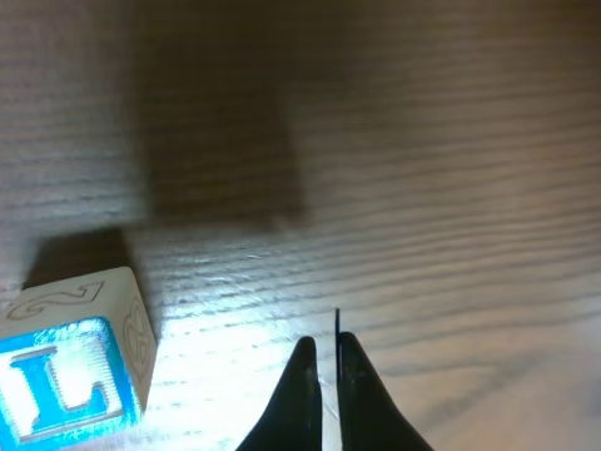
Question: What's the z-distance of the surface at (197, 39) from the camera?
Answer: The camera is 10.6 cm from the surface at (197, 39).

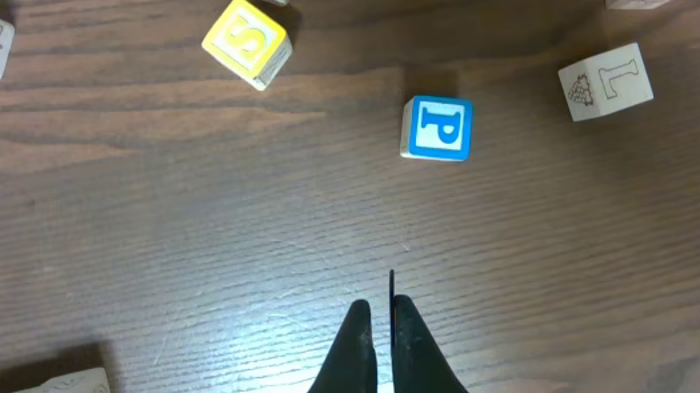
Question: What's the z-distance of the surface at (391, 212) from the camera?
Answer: The camera is 23.9 cm from the surface at (391, 212).

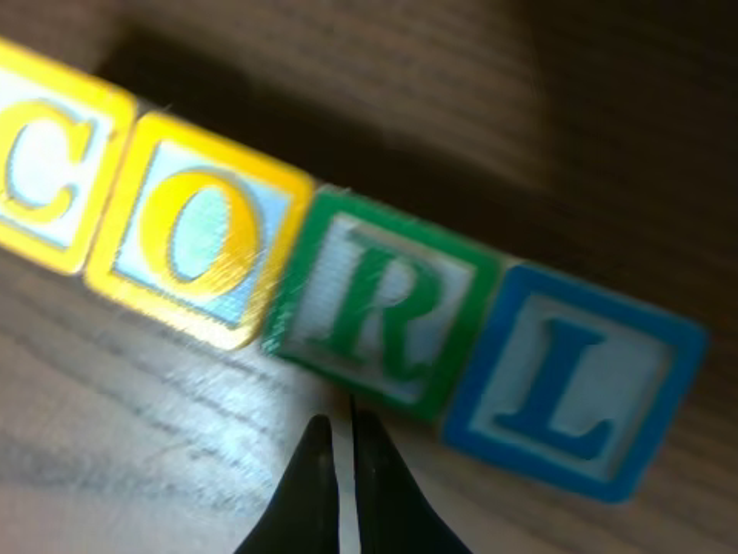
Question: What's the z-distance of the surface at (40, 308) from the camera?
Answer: The camera is 10.9 cm from the surface at (40, 308).

